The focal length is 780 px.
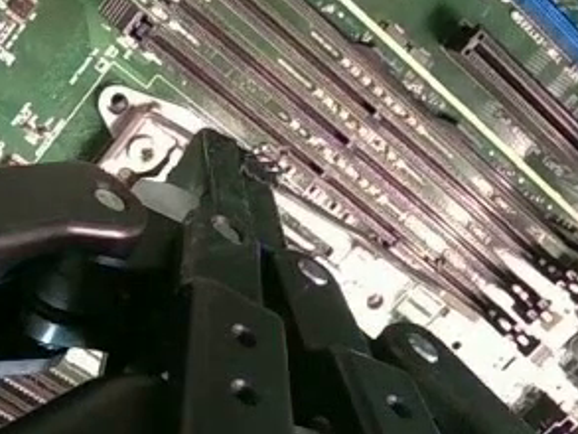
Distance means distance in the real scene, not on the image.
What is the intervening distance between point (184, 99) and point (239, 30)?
0.87 inches

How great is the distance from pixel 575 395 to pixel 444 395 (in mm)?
170

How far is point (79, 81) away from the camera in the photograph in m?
0.190

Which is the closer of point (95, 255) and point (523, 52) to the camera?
point (95, 255)

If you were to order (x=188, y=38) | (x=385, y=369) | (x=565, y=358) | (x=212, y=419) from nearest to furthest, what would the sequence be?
(x=212, y=419)
(x=385, y=369)
(x=188, y=38)
(x=565, y=358)

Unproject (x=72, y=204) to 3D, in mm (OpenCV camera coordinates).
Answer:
(-29, -2, 102)

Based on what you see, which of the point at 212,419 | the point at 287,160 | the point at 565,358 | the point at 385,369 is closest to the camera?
the point at 212,419

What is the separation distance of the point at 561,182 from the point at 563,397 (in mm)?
72

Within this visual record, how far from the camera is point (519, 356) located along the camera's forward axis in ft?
0.830

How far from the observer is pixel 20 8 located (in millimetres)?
179

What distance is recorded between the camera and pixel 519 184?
0.750 feet

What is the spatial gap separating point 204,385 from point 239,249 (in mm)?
40

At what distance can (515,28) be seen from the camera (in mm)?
216

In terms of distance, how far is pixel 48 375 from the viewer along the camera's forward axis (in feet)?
0.683

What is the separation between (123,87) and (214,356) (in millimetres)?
122

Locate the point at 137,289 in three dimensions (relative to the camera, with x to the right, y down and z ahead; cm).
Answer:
(-2.2, 1.0, 10.9)

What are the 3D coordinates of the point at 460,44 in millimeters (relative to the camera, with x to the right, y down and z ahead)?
(42, -43, 205)

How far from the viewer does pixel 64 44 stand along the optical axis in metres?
0.186

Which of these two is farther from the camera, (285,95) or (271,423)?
(285,95)

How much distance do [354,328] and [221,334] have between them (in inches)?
1.26

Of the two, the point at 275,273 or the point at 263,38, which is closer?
the point at 275,273

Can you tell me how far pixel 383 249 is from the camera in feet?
0.742

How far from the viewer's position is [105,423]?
0.259ft
